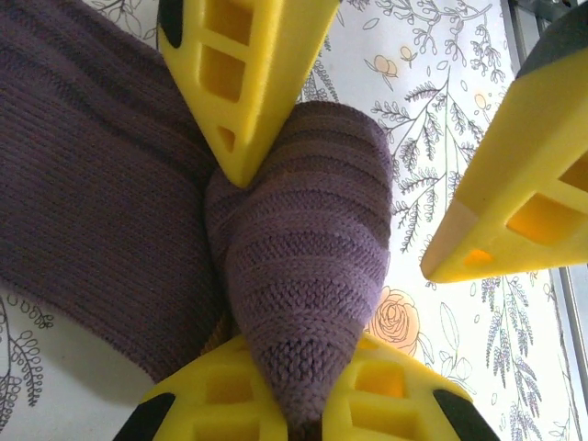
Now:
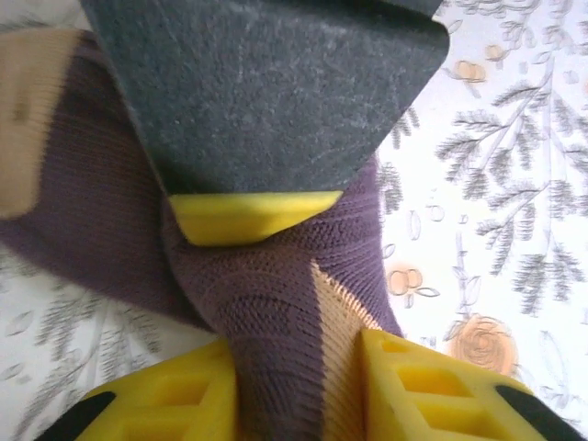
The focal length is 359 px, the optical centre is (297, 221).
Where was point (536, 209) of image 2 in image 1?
[435, 195]
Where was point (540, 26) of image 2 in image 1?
[440, 38]
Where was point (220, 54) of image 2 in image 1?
moved
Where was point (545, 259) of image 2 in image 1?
hidden
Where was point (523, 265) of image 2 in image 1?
[426, 243]
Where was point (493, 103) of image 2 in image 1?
[404, 97]
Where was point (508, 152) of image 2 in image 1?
[414, 142]
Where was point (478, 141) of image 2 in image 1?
[390, 130]
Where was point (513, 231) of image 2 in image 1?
[417, 212]
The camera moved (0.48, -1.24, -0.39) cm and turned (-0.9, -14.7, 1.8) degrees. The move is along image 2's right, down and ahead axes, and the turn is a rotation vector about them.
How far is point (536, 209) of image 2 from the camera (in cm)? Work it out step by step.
In image 1: (435, 195)
Lens distortion: small
With the camera's turn undone = (435, 195) rotated by (0.9, 14.7, -1.8) degrees = (554, 178)
Parallax in y = 178 - 209 = -31 px
Pixels from centre = 178 - 221 = -43 px
Depth = (focal length * move down - pixels from centre * move ahead) / parallax = (359 * (-1.24) - (-43) * (-0.39)) / (-31) = (-445.16 - 16.77) / (-31) = -461.93 / (-31) = 14.9 cm
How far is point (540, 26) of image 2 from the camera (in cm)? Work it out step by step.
In image 1: (440, 38)
Lens distortion: small
With the camera's turn undone = (440, 38) rotated by (0.9, 14.7, -1.8) degrees = (556, -5)
Parallax in y = -5 - 26 = -31 px
Pixels from centre = -5 - 221 = -226 px
Depth = (focal length * move down - pixels from centre * move ahead) / parallax = (359 * (-1.24) - (-226) * (-0.39)) / (-31) = (-445.16 - 88.14) / (-31) = -533.3 / (-31) = 17.2 cm
